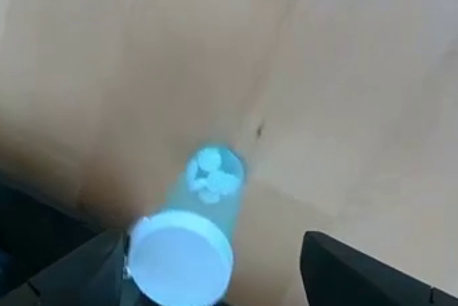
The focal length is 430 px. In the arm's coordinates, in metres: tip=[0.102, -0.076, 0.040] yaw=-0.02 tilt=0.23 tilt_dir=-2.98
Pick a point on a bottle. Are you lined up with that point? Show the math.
Bottle: at (192, 239)
Spot straight below the gripper: (209, 244)
Error right in the picture ≈ -0.004 m
Error up in the picture ≈ 0.002 m
Picture right, in the arm's axes = (cos(yaw), sin(yaw)) = (cos(-0.02), sin(-0.02)) = (1.000, -0.020)
Picture up, in the arm's axes = (-sin(yaw), cos(yaw)) = (0.020, 1.000)
Move = error right × picture right + error up × picture up = -0.004 × (1.000, -0.020) + 0.002 × (0.020, 1.000) = (-0.004, 0.002) m
Target = tip + move = (0.102, -0.076) + (-0.004, 0.002) = (0.098, -0.074) m
Distance to move = √((-0.004)² + 0.002²) = 0.004 m
Lined up (within 0.02 m)? 0.004 < 0.02, so yes
